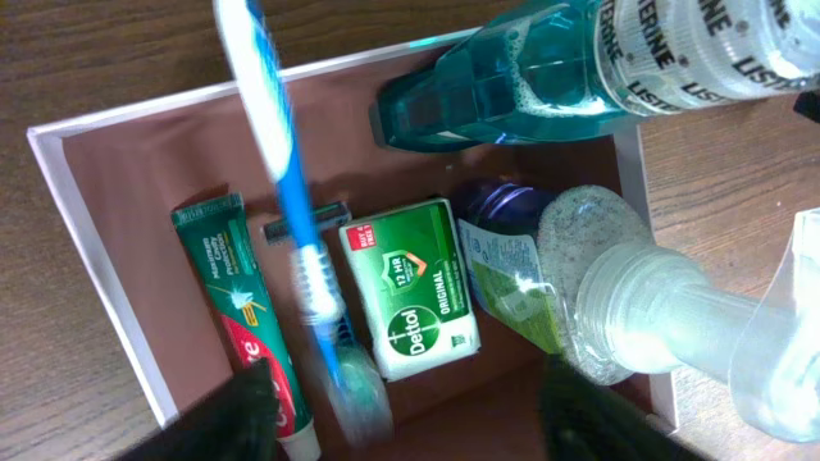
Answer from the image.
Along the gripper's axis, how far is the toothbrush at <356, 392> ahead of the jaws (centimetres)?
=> Measured along the approach axis, the fingertips are short of the toothbrush at <356, 392> by 8 centimetres.
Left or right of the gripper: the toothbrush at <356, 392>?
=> The lateral correction needed for the toothbrush at <356, 392> is to the left.
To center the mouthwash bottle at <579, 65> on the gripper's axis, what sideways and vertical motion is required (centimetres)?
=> The sideways and vertical offset from the gripper's axis to the mouthwash bottle at <579, 65> is 4 centimetres to the right and 6 centimetres up.
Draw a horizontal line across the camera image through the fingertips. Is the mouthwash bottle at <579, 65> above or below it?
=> The mouthwash bottle at <579, 65> appears above the fingertips in the camera image.
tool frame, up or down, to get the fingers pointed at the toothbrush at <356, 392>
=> To aim directly at the toothbrush at <356, 392>, the end effector must shift, in its own frame, down.
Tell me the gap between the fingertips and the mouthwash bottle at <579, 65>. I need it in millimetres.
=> From the end effector fingertips to the mouthwash bottle at <579, 65> it is 82 millimetres.
